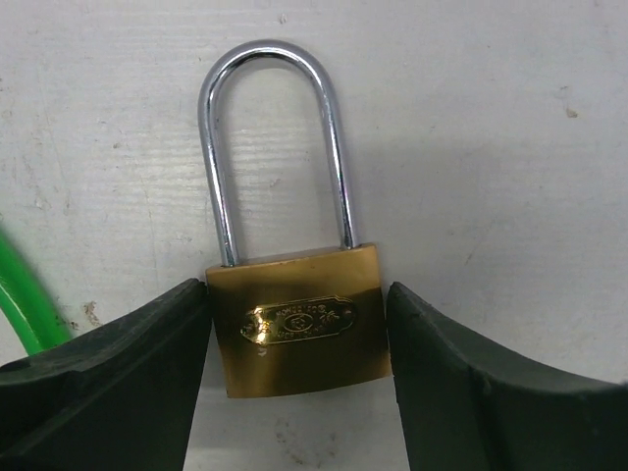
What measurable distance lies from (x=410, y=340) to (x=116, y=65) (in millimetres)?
129

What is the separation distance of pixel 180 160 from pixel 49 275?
0.207 feet

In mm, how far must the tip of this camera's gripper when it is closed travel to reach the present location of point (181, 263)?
42

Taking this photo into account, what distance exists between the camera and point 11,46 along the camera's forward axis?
5.59 inches

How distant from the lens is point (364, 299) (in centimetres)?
13.9

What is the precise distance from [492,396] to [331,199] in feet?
0.32

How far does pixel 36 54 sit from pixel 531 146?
172 mm

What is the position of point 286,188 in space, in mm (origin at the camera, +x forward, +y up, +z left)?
(147, 16, 10)

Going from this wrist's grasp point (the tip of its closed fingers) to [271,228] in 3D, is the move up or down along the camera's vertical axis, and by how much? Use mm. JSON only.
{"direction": "up", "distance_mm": 21}

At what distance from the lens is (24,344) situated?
14.3 centimetres

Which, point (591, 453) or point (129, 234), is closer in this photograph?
point (591, 453)

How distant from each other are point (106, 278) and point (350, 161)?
9.6cm

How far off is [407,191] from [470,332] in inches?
2.45

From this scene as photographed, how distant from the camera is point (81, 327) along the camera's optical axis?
0.499 feet

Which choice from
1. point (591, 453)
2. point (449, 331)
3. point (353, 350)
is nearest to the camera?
point (591, 453)

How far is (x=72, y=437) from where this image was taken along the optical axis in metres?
0.06

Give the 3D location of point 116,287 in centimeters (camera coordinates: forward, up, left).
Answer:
(15.1, -1.9, 7.1)

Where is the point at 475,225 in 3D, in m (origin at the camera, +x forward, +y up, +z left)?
(0.149, 0.004, -0.057)

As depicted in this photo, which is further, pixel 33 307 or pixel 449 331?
pixel 33 307

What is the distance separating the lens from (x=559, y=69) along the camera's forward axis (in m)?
0.14

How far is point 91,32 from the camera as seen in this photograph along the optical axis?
14.2 cm

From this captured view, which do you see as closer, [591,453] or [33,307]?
[591,453]

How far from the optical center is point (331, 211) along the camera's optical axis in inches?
5.82

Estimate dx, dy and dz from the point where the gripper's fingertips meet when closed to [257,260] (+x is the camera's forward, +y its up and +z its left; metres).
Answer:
(0.000, 0.010, 0.013)

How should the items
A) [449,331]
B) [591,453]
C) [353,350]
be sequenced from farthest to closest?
[353,350]
[449,331]
[591,453]

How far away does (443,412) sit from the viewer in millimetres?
83

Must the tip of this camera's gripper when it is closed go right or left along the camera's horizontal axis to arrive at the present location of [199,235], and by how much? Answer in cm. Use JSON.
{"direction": "left", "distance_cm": 3.4}
